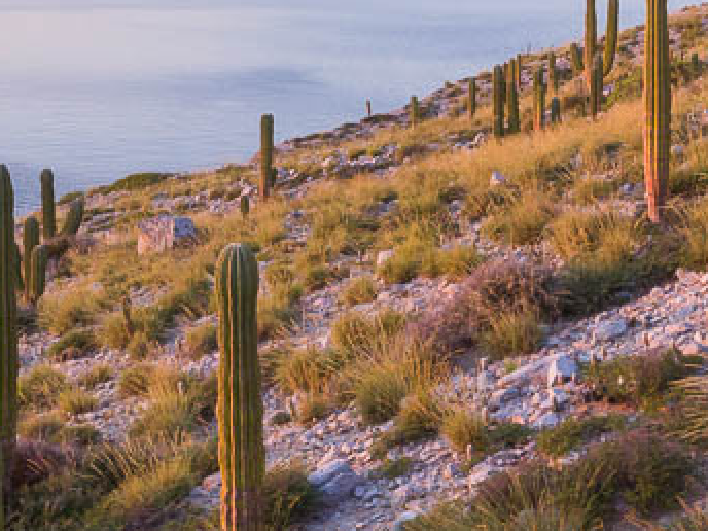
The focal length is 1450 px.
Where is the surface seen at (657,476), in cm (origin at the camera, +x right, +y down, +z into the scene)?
(185, 130, 872)

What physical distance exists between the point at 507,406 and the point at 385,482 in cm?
114

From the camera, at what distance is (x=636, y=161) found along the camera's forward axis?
17.4 metres

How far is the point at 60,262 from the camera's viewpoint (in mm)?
25944

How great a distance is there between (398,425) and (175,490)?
165cm

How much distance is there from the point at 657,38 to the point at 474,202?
177 inches

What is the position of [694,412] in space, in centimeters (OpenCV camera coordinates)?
(224, 98, 940)

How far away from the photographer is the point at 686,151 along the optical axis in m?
16.7

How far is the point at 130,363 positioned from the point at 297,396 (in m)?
4.62

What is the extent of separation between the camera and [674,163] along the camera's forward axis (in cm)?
1658

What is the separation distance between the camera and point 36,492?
1180 cm

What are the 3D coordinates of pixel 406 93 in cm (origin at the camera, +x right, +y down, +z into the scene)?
(254, -771, 6645)

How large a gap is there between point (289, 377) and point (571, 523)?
5.26 m

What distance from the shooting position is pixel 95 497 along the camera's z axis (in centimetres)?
1160

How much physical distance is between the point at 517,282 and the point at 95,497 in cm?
390

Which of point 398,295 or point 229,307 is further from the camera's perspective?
point 398,295

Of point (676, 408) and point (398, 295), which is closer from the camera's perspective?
point (676, 408)

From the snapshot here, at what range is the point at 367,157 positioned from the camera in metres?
30.8

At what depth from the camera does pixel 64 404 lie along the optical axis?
15.3 m

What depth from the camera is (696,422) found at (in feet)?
30.5
